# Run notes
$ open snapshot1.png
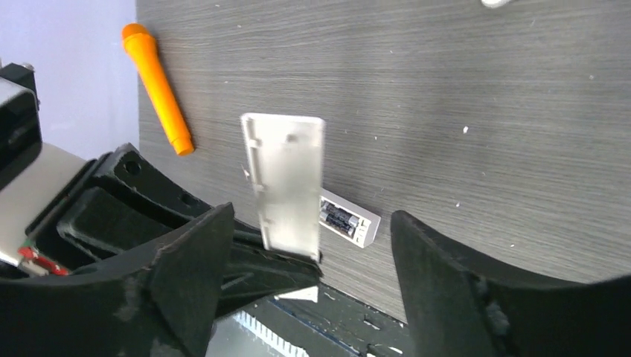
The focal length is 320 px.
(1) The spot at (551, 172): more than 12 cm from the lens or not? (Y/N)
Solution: Y
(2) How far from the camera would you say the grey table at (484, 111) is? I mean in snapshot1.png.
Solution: 24.8 cm
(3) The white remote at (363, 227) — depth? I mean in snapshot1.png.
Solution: 30.3 cm
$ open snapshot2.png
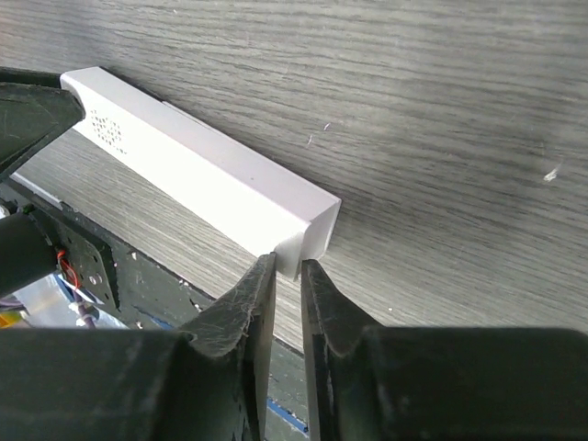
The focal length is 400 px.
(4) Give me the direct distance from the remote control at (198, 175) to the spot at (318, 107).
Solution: 5.4 cm
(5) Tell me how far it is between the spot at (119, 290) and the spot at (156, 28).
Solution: 22.9 cm
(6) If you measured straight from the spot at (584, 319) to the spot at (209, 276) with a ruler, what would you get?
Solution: 18.1 cm
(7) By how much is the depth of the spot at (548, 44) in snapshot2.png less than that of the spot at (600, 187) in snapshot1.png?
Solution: 11.8 cm
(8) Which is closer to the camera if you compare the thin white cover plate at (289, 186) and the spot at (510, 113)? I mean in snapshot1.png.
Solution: The thin white cover plate at (289, 186)
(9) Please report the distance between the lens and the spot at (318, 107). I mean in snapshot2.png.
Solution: 13.9 cm
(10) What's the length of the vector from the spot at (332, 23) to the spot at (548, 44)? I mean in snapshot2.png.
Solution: 6.0 cm
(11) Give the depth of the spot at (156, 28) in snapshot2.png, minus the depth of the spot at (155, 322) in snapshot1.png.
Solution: 9.3 cm
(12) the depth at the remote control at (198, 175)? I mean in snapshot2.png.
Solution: 15.7 cm
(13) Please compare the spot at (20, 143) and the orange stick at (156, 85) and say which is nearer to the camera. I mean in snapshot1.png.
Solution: The spot at (20, 143)
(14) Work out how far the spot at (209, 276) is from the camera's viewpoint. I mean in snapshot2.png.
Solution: 23.5 cm
